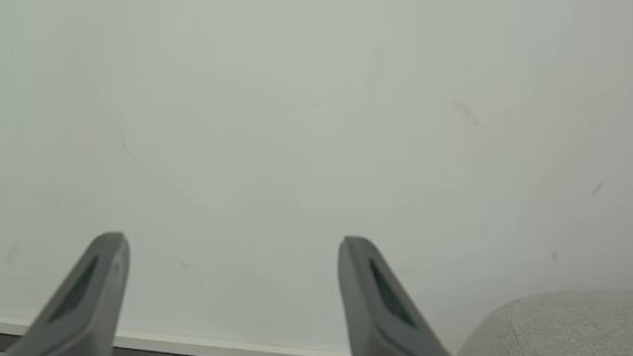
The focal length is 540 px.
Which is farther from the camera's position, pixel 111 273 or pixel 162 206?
pixel 162 206

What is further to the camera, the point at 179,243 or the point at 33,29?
the point at 179,243

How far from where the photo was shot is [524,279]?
0.723 meters

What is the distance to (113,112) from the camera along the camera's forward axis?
675mm

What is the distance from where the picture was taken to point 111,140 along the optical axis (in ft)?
2.257

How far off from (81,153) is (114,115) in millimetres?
77

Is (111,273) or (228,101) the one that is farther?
(228,101)

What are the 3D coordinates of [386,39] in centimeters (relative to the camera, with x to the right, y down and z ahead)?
(7.5, -15.4, 63.0)

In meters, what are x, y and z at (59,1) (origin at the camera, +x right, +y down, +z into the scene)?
(-0.313, -0.216, 0.631)

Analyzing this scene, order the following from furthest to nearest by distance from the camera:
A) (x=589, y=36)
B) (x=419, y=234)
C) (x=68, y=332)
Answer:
(x=419, y=234) > (x=589, y=36) > (x=68, y=332)

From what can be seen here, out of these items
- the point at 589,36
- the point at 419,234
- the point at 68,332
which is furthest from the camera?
the point at 419,234

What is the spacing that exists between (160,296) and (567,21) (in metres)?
0.619

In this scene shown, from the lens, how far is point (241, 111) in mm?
667

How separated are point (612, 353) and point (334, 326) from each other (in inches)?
16.86

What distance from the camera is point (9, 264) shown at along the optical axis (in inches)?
30.17

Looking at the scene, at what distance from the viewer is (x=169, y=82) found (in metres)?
0.658

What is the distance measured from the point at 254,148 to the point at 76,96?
0.243 metres

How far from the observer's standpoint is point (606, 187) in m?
0.674

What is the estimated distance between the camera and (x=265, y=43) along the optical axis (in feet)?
2.092

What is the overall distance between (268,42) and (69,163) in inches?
12.63

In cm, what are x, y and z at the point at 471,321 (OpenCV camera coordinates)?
(20.7, 19.5, 74.8)

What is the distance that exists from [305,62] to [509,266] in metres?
0.367

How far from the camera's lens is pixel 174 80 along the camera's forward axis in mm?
657
